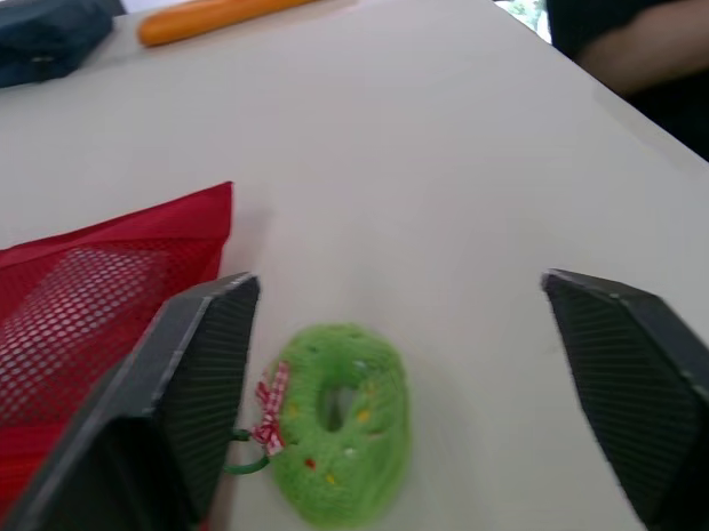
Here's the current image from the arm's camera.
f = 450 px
(1) Could you check if the green doughnut-shaped charm located at (335, 418) is closer to the camera than 300 millimeters? (Y/N)
Solution: Y.
(2) How far would I have to move to get from the point at (406, 484) to the green doughnut-shaped charm located at (335, 418) in a straight line? Answer in a sentence.
Solution: The straight-line distance between the point at (406, 484) and the green doughnut-shaped charm located at (335, 418) is 34 millimeters.
(3) What depth would a depth sensor at the camera report for the point at (100, 321)? Answer in a sentence.
Solution: From where the picture was taken, the point at (100, 321) is about 196 millimeters away.
